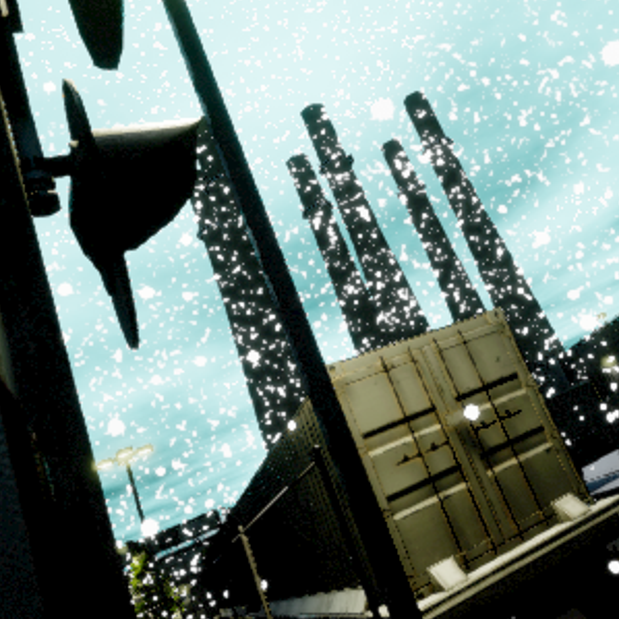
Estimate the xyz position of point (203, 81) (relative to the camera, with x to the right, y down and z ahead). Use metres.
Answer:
(-0.95, -2.20, 6.51)

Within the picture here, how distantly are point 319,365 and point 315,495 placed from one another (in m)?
4.74

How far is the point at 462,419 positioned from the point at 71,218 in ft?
21.1

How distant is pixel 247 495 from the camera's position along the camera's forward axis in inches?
620

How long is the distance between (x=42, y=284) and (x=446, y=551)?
6.82 metres

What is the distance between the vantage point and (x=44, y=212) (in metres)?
2.00

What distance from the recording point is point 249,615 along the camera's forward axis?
19310 millimetres

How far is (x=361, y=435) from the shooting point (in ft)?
24.8

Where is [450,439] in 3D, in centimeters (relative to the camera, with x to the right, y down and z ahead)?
(170, 150, 770)

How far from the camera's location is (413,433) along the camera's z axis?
7.59m

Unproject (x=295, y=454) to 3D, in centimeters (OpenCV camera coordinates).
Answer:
(-10, 211, 1031)

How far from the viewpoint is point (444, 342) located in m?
8.15

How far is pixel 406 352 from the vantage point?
8.02 m

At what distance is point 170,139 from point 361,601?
25.2ft

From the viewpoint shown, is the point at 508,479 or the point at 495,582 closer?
the point at 495,582

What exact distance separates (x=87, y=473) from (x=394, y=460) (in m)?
6.65

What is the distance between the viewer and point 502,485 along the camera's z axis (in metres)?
7.59

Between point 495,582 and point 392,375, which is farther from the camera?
point 392,375

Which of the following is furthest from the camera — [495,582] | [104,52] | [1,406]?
[495,582]

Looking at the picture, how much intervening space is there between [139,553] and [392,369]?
6838cm

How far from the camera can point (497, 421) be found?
7880 millimetres

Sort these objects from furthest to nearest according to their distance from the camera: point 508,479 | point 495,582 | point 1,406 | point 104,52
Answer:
point 508,479 > point 495,582 > point 104,52 > point 1,406

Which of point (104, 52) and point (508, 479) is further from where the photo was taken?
point (508, 479)
